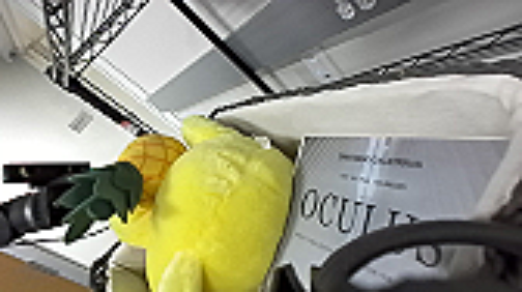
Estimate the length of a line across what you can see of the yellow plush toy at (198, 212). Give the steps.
True size ≈ 13.1 cm
Opposite edges: (155, 193), (274, 247)
Size in the image = √((274 - 155)² + (247 - 193)²) = 131 px
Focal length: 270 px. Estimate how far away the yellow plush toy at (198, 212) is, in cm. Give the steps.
Depth = focal length × true size / size in the image = 270 × 13.1 / 131 = 27.0 cm
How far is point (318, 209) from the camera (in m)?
0.252
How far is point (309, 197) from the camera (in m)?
0.267
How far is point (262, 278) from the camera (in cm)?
26.3
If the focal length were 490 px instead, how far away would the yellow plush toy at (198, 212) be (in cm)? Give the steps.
Depth = focal length × true size / size in the image = 490 × 13.1 / 131 = 49.0 cm
